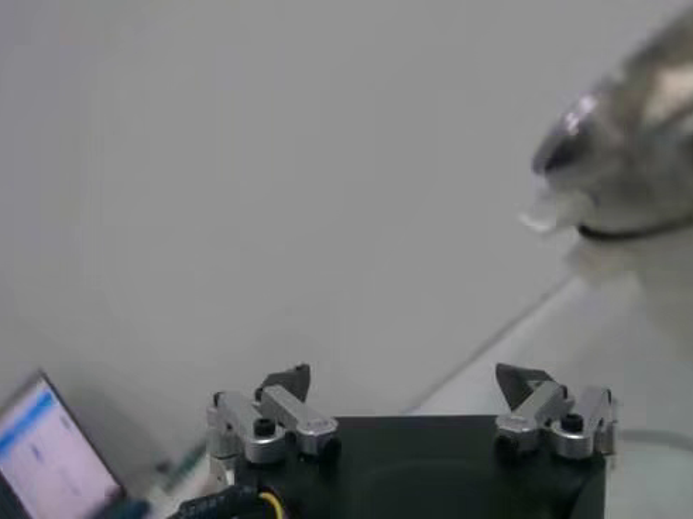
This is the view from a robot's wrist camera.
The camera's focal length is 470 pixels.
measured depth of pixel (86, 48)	0.700 m
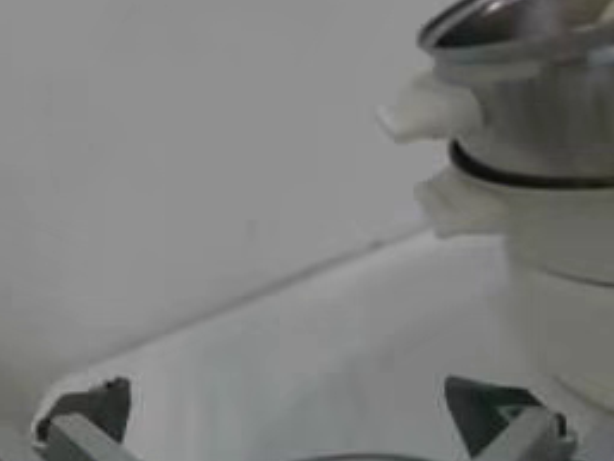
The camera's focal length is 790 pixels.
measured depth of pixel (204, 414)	0.602 m
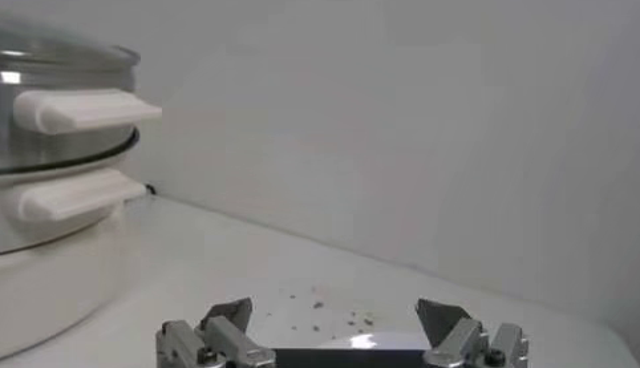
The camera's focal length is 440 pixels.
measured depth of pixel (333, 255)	0.582 m
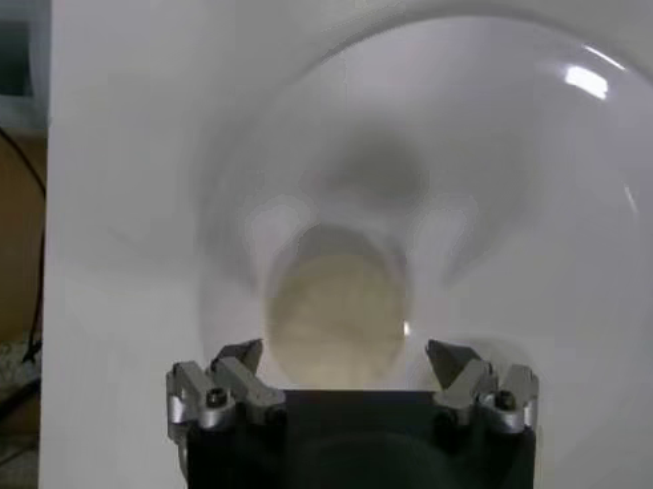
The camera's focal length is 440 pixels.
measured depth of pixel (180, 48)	0.262 m
